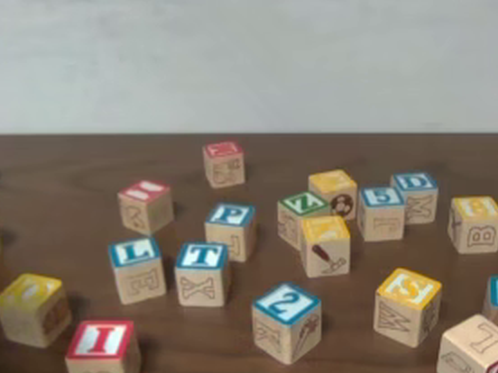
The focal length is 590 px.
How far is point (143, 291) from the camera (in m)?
0.386
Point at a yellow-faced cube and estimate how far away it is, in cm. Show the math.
Location: (406, 312)
Endpoints: (393, 340), (419, 274)
Size in the image = sqrt((419 - 393)^2 + (340 - 274)^2) = 71 px
True size ≈ 4.2 cm
Depth = focal length * true size / size in the image = 590 * 4.2 / 71 = 34.9 cm
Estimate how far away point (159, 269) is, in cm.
38.2
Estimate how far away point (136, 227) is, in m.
0.460
